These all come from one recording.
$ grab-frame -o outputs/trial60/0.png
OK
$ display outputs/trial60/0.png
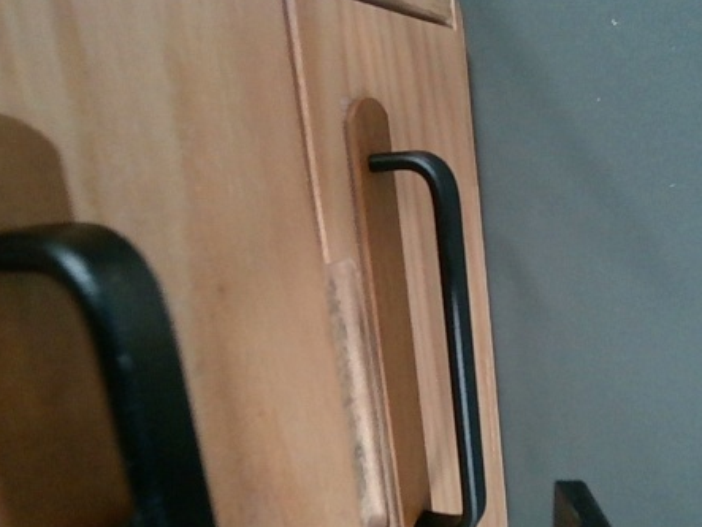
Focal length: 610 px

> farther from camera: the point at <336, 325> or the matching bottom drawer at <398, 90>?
the matching bottom drawer at <398, 90>
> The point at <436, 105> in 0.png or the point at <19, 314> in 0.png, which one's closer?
the point at <19, 314> in 0.png
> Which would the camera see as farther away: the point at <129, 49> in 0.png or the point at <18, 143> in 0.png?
the point at <129, 49> in 0.png
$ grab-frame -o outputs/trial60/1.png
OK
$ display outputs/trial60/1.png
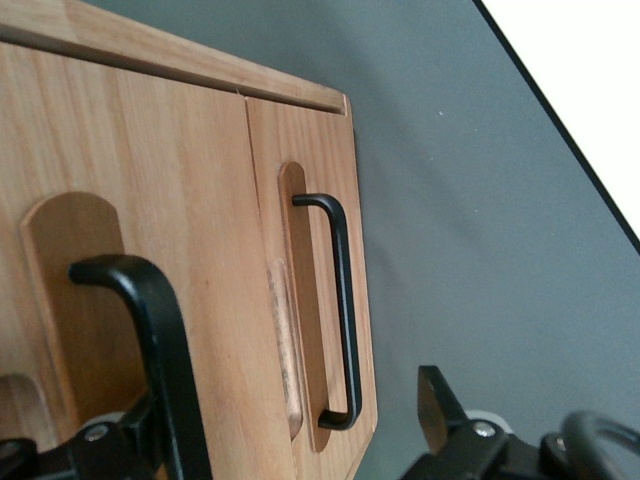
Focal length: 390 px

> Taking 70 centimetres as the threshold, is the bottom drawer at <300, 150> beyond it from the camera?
no
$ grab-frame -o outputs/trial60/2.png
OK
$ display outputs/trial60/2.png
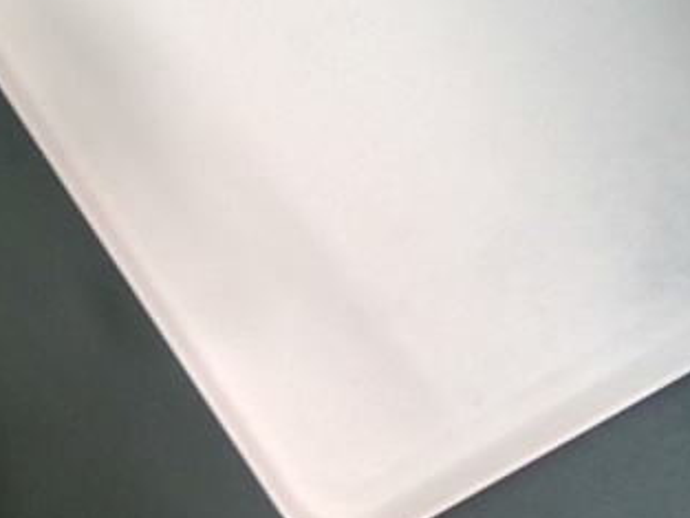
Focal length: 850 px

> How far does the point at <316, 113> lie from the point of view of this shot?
approximately 35.4 centimetres
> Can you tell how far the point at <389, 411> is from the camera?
approximately 36.1 centimetres
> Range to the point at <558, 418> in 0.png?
approximately 36.7 centimetres
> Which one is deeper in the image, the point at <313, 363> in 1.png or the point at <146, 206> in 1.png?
the point at <313, 363> in 1.png
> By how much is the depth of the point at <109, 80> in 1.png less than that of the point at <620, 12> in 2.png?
21.2 centimetres
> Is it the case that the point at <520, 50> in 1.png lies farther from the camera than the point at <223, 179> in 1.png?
yes
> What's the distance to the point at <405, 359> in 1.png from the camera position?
approximately 39.5 centimetres
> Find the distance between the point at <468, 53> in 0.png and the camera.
approximately 34.4 centimetres
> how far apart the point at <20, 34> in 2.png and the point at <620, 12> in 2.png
approximately 24.2 centimetres
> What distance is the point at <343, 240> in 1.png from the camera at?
approximately 25.0 centimetres
